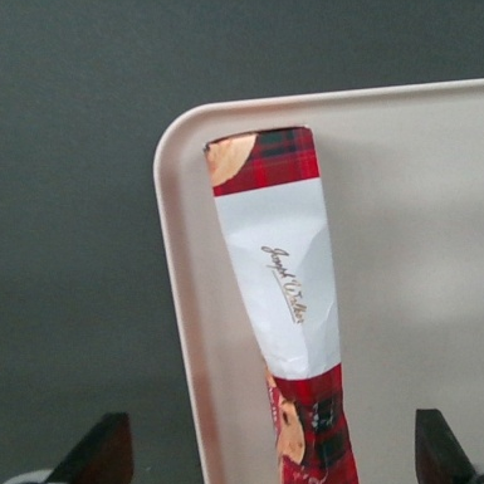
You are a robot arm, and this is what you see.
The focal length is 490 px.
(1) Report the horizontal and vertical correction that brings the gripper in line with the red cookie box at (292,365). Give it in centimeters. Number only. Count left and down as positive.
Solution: -0.7, -0.7
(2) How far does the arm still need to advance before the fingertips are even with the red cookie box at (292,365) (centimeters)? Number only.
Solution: 2.5
